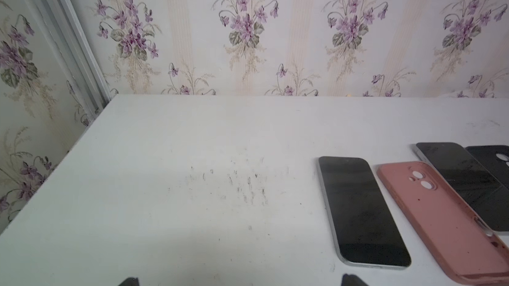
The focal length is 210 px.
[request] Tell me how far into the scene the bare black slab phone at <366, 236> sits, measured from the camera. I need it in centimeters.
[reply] 22.2 centimeters.
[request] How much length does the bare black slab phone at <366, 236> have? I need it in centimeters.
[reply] 14.3 centimeters.
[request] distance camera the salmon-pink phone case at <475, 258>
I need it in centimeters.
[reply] 21.3 centimeters.
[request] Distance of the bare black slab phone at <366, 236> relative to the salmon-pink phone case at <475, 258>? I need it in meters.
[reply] 0.108 meters.
